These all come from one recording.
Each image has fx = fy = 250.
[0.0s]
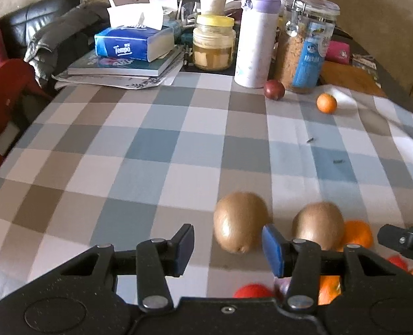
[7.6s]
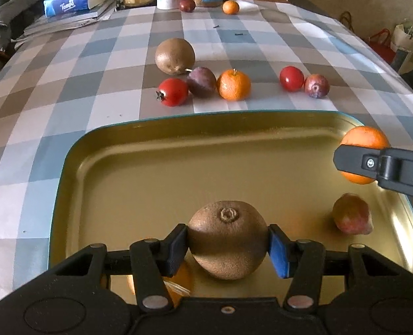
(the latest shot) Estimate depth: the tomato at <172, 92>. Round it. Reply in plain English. It's roughly 26 cm from the lens.
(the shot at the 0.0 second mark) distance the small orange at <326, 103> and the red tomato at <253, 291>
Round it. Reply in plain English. ~35 cm
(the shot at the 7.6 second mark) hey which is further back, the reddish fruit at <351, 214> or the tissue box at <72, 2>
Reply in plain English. I think the tissue box.
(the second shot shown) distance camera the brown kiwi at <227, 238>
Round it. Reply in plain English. That's 12 cm.
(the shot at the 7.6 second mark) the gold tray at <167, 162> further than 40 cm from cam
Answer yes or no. No.
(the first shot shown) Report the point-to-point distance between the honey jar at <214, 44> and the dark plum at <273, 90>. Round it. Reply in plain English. The distance is about 15 cm.
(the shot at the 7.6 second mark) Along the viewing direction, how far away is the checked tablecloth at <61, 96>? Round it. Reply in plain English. The checked tablecloth at <61, 96> sits about 30 cm away.
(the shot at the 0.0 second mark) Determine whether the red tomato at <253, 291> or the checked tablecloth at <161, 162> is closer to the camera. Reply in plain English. That's the red tomato.
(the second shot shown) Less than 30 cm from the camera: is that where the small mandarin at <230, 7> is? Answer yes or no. No.
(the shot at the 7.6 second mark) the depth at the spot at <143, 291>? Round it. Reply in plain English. It's roughly 6 cm from the lens.
